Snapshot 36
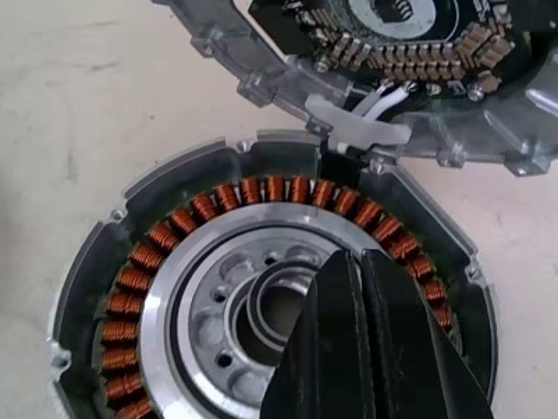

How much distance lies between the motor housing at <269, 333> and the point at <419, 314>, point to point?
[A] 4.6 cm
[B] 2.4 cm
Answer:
A
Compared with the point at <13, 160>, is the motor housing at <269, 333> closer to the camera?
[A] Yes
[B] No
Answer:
A
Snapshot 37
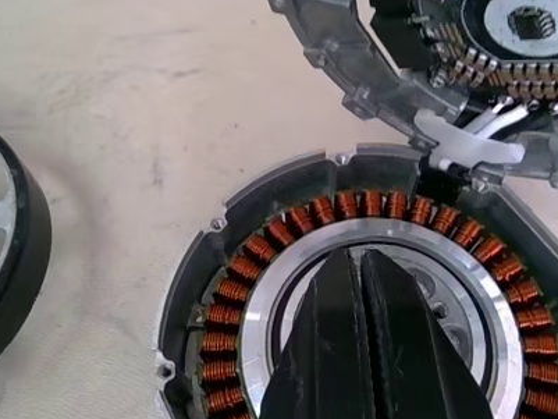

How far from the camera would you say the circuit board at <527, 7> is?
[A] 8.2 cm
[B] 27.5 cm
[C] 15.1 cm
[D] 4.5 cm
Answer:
A
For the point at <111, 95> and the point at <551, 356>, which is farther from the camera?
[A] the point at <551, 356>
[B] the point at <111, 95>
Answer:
B
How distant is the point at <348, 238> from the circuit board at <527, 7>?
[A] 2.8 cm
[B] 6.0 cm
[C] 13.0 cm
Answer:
B
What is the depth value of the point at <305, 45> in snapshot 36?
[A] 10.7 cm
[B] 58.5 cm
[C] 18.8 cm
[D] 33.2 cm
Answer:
A
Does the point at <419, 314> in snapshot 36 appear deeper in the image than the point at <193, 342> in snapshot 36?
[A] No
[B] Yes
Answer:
A
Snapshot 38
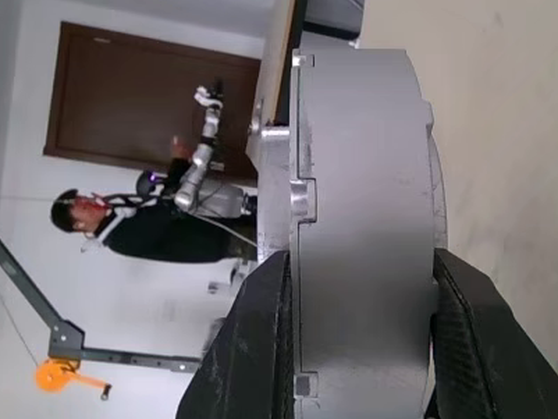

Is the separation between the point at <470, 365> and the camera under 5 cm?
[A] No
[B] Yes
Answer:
A
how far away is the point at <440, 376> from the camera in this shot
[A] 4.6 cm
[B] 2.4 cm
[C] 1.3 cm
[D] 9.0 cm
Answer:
D
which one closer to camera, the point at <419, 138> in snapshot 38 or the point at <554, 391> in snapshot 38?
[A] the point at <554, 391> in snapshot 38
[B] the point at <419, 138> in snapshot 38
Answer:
A
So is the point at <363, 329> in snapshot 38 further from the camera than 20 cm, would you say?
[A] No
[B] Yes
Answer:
A
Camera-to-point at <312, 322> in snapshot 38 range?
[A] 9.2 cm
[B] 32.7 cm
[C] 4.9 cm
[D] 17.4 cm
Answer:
A
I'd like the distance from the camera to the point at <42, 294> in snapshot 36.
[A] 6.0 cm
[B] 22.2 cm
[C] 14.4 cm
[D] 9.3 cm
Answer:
C
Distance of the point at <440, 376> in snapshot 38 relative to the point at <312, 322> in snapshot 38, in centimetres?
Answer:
2.3 cm
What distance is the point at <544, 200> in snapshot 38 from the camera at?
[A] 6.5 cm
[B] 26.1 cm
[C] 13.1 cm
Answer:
B
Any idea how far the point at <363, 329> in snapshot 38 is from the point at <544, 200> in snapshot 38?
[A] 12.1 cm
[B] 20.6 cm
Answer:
B
